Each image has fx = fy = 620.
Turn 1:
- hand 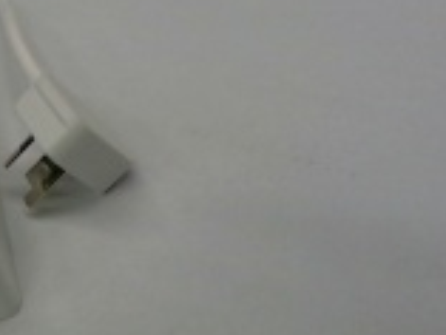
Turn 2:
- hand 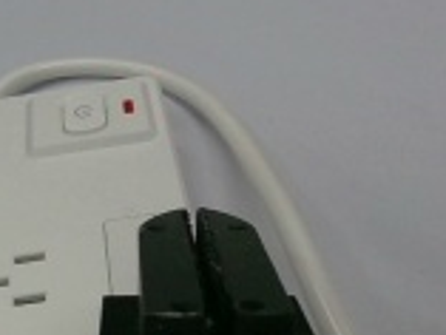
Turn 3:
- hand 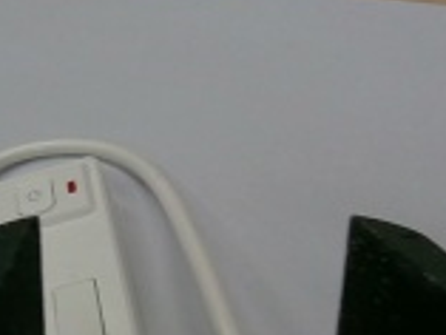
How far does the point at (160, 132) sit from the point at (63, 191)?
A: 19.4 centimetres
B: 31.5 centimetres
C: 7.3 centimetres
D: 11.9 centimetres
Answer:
C
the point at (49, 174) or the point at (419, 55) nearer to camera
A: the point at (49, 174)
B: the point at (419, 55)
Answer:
A
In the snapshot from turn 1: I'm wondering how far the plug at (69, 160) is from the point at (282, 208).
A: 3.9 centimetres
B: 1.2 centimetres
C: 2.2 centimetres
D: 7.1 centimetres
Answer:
D
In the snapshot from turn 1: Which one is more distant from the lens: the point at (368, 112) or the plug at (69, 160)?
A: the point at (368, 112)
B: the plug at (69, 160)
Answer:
A
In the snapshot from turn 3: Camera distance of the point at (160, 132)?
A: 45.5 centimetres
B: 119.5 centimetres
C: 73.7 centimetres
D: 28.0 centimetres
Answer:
D
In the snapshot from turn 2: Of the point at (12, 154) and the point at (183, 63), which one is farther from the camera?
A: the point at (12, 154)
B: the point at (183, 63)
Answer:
B
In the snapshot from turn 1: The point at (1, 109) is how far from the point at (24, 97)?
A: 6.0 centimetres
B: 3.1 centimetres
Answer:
A
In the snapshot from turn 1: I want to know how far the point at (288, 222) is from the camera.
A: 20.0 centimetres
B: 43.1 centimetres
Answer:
A
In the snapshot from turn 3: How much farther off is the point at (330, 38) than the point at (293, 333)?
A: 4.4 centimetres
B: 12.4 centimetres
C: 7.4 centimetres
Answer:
B
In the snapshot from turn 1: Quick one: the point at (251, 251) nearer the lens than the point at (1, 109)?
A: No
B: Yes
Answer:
B
